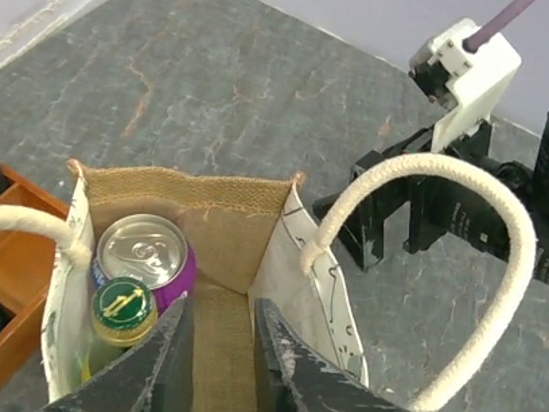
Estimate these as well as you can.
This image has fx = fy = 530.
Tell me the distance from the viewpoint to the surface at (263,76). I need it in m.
about 0.603 metres

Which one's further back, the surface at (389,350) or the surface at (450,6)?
the surface at (450,6)

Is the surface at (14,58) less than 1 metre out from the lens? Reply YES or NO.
YES

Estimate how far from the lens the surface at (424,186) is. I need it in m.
about 0.351 metres

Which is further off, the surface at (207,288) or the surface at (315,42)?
the surface at (315,42)

